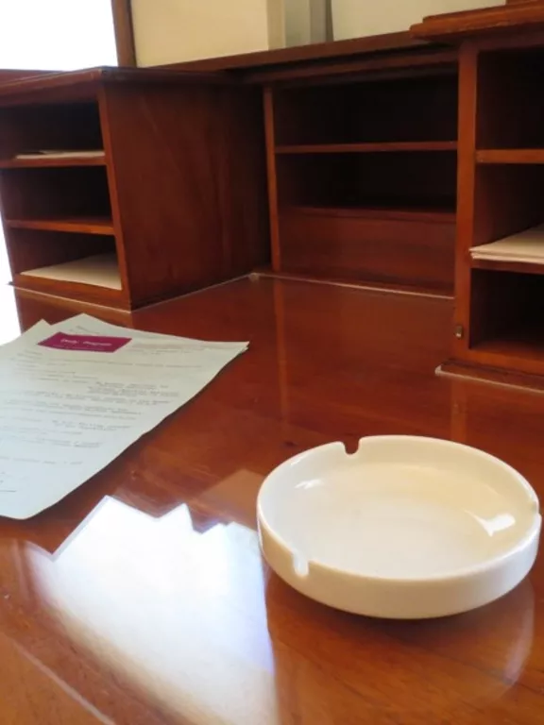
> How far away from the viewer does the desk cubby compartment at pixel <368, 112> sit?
approx. 1.84 meters
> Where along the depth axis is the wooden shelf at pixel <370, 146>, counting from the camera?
approx. 1.59 meters
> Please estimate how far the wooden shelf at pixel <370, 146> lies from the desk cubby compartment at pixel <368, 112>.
approx. 0.27 meters
